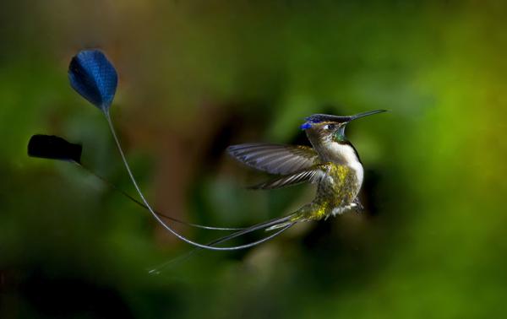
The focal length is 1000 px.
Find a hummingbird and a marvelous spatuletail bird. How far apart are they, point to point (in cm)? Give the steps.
Hummingbird: pixel (312, 167), depth ≈ 38.1 cm
Marvelous spatuletail bird: pixel (269, 159), depth ≈ 37.5 cm
Difference across the image ≈ 1.6 cm
Depth difference = 38.1 - 37.5 = 0.6 cm
Distance = √(difference across the image² + depth difference²) = √(1.6² + 0.6²) = 1.7 cm
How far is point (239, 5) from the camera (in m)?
0.43
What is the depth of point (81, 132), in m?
0.43
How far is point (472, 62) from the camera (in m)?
0.43
